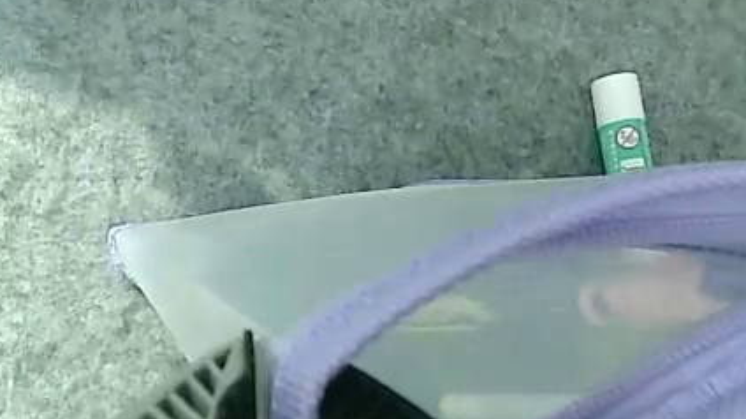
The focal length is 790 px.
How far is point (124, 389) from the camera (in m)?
0.29
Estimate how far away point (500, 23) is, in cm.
35.3
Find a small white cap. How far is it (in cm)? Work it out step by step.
Pixel: (616, 92)
Edge pixels: (612, 75), (620, 118)
Size in the image = √((620 - 612)² + (118 - 75)²) = 44 px
Physical size ≈ 1.9 cm
Distance = focal length × physical size / size in the image = 790 × 1.9 / 44 = 34.1 cm
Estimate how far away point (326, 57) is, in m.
0.33
